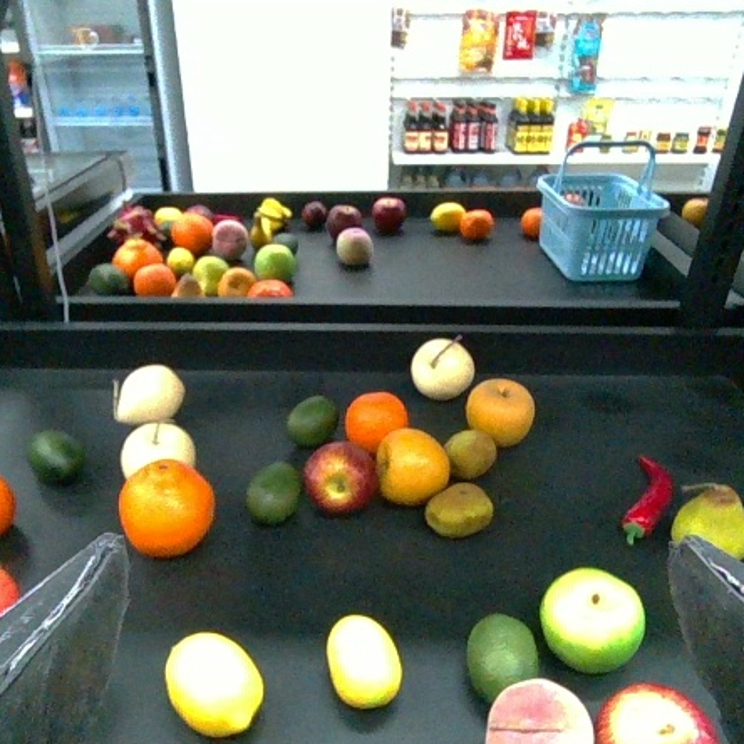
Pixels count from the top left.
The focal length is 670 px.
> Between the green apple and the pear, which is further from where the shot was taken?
The pear
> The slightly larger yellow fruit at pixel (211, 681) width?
88 millimetres
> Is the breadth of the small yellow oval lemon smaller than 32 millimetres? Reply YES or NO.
NO
